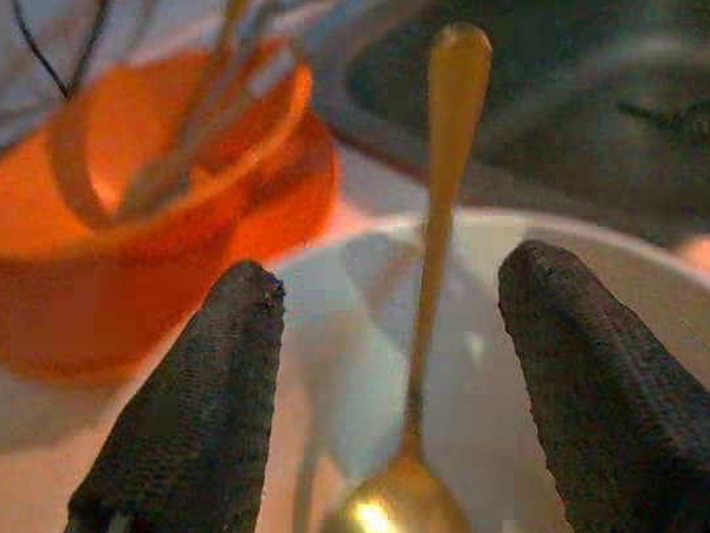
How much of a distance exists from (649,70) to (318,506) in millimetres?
631

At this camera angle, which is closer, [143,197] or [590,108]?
[143,197]

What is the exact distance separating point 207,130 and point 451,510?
0.785ft

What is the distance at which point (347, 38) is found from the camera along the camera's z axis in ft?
1.440

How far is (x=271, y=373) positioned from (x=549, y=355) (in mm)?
43

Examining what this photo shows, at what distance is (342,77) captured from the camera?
398 millimetres

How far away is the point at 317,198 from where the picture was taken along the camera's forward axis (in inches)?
11.53

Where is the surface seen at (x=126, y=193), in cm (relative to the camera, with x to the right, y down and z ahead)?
(-13.9, -4.4, 31.6)

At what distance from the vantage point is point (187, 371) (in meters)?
0.068

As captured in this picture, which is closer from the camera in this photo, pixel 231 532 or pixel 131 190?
pixel 231 532

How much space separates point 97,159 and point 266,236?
125 mm

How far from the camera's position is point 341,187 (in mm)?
306

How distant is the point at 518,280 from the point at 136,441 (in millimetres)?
67

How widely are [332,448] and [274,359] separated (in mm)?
108

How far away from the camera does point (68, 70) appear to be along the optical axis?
1.235ft

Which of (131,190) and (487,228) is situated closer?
(487,228)

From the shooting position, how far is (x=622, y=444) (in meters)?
0.063

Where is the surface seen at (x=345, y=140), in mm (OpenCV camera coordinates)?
(-7, -80, 337)

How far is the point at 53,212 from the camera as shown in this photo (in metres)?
0.285

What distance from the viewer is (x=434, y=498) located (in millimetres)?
170

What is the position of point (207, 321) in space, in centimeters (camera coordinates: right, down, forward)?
(-2.2, 0.8, 7.8)

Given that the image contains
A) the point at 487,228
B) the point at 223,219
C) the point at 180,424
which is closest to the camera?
the point at 180,424

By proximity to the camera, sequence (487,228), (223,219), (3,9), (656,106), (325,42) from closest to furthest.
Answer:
(487,228) < (223,219) < (3,9) < (325,42) < (656,106)
